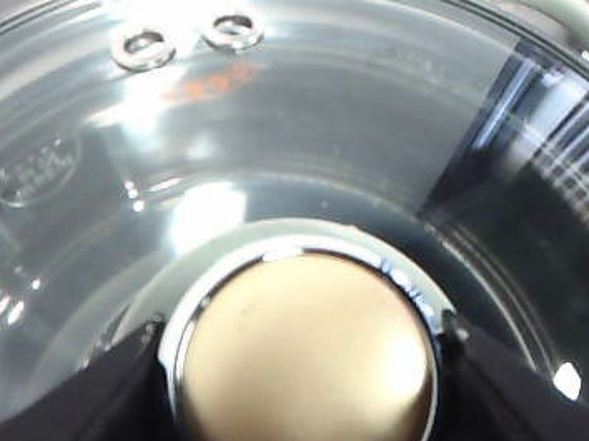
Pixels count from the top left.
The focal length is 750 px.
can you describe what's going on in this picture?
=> it's a close-up looking down on a clear glass lid with a round, gold-topped knob in the middle, with dark gripper fingers on either side of it. there are bright reflections all over the glass, two small metal rings near the top and a faded orange-red mark below them.
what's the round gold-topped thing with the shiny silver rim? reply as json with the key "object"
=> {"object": "knob"}
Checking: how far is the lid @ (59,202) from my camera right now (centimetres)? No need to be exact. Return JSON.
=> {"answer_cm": 21}
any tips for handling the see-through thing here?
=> hold it firmly, don't drop it
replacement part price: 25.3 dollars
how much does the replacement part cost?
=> the replacement part costs 25.3 dollars.
